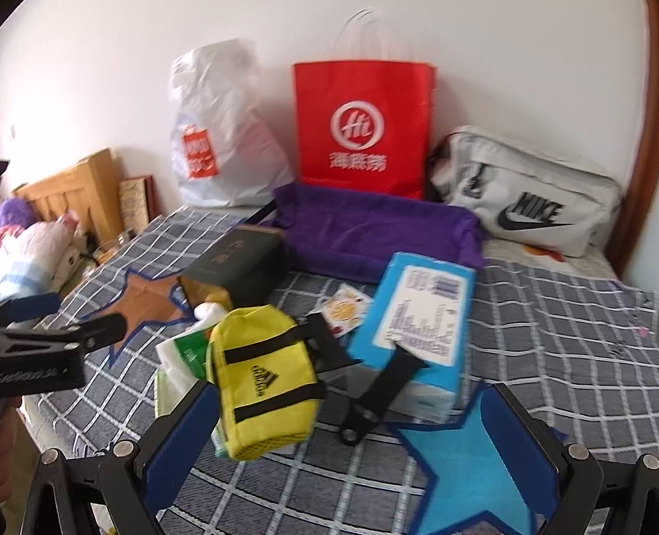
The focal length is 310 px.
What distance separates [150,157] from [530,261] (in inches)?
39.65

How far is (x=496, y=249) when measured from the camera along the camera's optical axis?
17.70 inches

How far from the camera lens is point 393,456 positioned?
0.661ft

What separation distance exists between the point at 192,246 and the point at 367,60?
0.416 m

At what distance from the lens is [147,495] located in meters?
0.051

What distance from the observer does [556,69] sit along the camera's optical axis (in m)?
0.381

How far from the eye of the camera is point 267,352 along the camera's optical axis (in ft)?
0.709

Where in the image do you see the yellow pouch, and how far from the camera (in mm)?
[265,380], 199 mm

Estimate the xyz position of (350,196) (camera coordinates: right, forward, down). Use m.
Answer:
(0.037, 0.537, -0.127)

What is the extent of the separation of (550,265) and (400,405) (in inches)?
14.76

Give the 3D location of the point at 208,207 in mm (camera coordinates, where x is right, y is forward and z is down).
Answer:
(-249, 590, -126)

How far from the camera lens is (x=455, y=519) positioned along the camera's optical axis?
0.494 feet

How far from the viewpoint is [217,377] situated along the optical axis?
202 millimetres

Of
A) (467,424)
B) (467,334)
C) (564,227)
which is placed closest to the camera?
(467,424)

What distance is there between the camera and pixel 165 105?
26.77 inches

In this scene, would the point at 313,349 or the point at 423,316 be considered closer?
the point at 313,349

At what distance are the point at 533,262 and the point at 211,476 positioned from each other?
0.512 m
